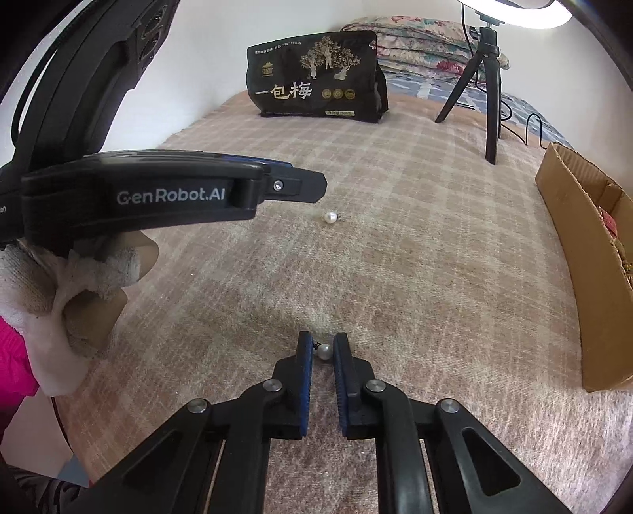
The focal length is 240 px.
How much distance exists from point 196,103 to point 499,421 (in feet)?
2.34

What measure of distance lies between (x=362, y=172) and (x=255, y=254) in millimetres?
127

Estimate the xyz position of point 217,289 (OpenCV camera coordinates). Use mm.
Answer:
(-68, 10, 154)

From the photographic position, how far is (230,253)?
0.17 metres

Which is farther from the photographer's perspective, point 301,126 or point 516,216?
point 301,126

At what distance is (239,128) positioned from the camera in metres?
0.34

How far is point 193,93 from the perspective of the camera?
40.1cm

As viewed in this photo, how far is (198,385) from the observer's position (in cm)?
11.7

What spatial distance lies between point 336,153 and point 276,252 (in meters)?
0.15

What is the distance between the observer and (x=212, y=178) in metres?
0.07

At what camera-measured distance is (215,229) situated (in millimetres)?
191

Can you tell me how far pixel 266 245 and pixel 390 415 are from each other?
0.14 meters

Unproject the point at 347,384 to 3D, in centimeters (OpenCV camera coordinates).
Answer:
(1.0, 3.7, 7.7)

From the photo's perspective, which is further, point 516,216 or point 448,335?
point 516,216

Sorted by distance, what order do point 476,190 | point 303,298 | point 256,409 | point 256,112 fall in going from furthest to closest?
point 256,112, point 476,190, point 303,298, point 256,409

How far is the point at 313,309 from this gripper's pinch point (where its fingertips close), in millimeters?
19

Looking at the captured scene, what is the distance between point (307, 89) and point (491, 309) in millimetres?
382

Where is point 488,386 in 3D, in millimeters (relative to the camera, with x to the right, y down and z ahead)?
(89, 59, 95)

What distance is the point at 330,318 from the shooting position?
13.3cm

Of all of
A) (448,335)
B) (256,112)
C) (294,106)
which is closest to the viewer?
(448,335)

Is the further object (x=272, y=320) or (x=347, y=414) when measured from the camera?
(x=272, y=320)

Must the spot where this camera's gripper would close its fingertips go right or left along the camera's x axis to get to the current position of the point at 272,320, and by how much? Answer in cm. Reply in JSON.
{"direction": "left", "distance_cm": 2.7}

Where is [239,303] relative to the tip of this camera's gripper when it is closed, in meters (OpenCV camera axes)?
(-0.050, -0.019, 0.016)

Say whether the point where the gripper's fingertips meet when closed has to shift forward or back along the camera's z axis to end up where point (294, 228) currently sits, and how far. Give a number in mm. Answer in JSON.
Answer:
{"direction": "forward", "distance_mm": 48}

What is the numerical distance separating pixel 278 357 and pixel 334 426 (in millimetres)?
47

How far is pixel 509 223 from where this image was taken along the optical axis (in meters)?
0.16

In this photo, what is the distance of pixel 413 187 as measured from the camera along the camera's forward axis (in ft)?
0.64
